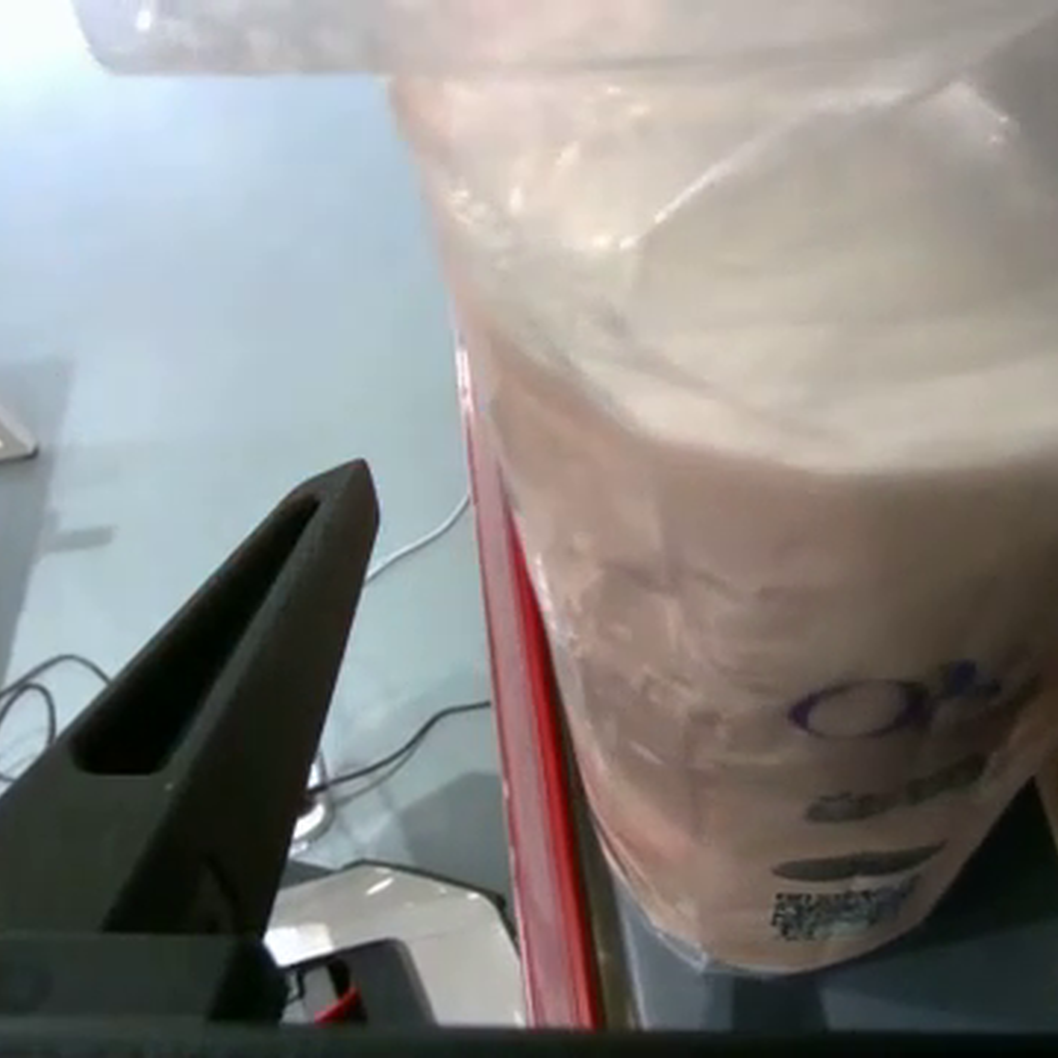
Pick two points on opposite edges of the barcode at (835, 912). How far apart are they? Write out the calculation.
True size ≈ 2.3 cm
Opposite edges: (771, 920), (899, 905)
Apparent size = √((899 − 771)² + (920 − 905)²) = 129 px
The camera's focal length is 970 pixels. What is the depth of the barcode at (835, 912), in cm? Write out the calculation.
Distance from the camera = focal length × true size / apparent size = 970 × 2.3 / 129 = 17.3 cm
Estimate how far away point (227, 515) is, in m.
1.46
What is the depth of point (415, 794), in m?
1.24
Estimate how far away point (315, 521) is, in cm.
10.5
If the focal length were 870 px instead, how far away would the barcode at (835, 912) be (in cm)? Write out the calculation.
Distance from the camera = focal length × true size / apparent size = 870 × 2.3 / 129 = 15.5 cm
